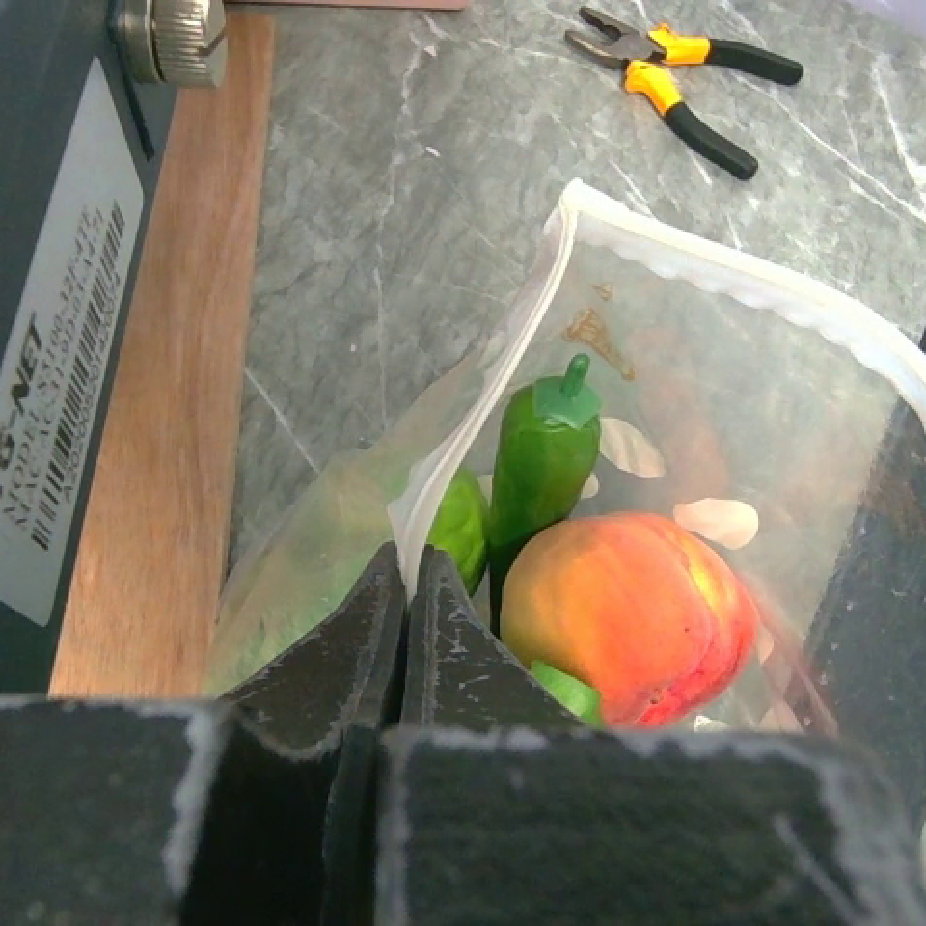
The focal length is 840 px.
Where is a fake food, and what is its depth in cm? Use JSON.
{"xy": [635, 608], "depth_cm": 24.2}
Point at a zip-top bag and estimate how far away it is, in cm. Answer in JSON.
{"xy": [836, 406], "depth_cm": 20.3}
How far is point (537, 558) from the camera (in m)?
0.262
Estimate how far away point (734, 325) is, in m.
0.194
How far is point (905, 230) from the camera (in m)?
0.467
